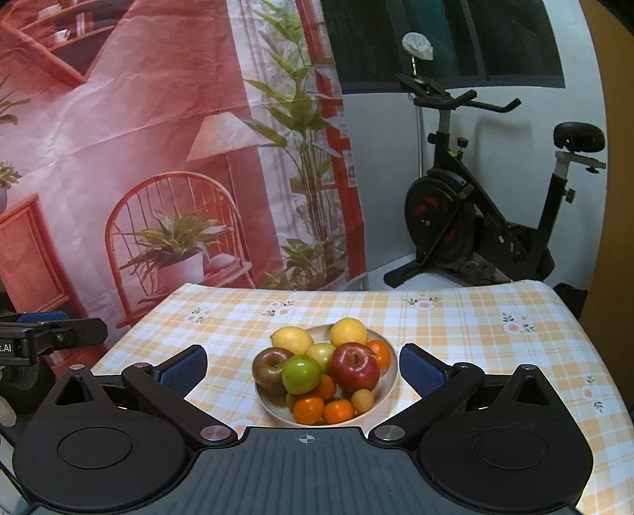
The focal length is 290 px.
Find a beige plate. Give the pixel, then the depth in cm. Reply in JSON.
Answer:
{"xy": [390, 380], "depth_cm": 34.5}

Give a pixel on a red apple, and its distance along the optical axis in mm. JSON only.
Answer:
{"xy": [354, 366], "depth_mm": 333}

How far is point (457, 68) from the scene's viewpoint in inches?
46.79

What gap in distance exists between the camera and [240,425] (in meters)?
0.34

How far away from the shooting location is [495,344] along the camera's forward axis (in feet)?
1.20

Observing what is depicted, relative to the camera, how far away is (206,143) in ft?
2.40

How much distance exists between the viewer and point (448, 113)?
101.1 cm

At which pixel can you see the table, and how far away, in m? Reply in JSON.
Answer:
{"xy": [495, 357], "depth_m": 0.344}

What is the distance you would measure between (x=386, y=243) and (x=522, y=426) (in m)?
1.64

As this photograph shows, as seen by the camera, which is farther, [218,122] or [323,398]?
[218,122]

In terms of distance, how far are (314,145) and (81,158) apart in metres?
0.73

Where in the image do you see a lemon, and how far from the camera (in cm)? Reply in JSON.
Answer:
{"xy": [291, 340], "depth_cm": 40.5}

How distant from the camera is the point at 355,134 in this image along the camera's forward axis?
1323 millimetres

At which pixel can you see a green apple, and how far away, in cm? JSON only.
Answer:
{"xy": [301, 374], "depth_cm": 31.7}

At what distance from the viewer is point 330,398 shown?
34.2 cm

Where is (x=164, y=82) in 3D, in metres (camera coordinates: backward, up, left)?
(-0.601, 0.521, 0.374)

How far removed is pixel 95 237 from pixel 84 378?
2.434 ft

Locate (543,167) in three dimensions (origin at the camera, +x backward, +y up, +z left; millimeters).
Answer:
(-891, 472, -1034)

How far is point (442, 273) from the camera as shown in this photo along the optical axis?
4.728 feet

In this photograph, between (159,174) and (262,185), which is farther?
(262,185)

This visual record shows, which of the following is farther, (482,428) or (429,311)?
(429,311)

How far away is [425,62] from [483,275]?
126.1 centimetres
